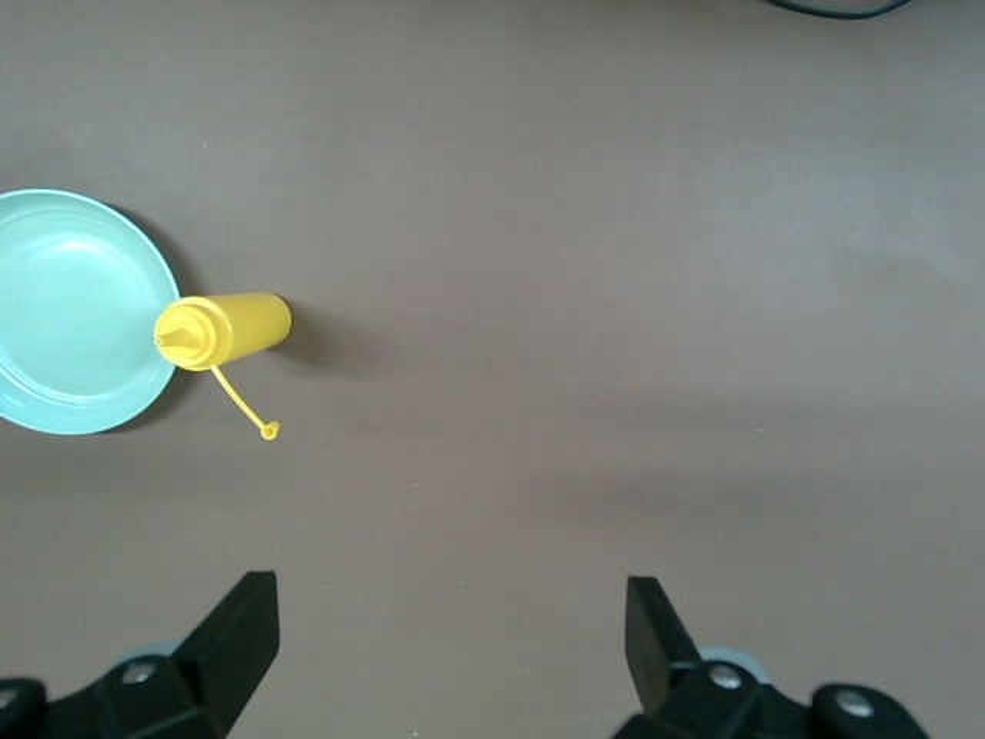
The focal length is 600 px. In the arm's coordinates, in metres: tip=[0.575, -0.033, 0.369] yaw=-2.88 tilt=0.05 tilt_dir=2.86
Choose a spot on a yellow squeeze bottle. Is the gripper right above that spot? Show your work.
Yellow squeeze bottle: pixel (200, 331)
Where the gripper would land: (461, 380)
Error right in the picture ≈ -0.159 m
Error up in the picture ≈ 0.056 m
Picture right, in the arm's axes = (cos(yaw), sin(yaw)) = (cos(-2.88), sin(-2.88)) = (-0.966, -0.259)
Picture up, in the arm's axes = (-sin(yaw), cos(yaw)) = (0.259, -0.966)
Move = error right × picture right + error up × picture up = -0.159 × (-0.966, -0.259) + 0.056 × (0.259, -0.966) = (0.168, -0.013) m
Goal = tip + move = (0.575, -0.033) + (0.168, -0.013) = (0.743, -0.046) m
Length of the move = √(0.168² + (-0.013)²) = 0.169 m
Lined up (within 0.02 m)? 0.169 ≥ 0.02, so no
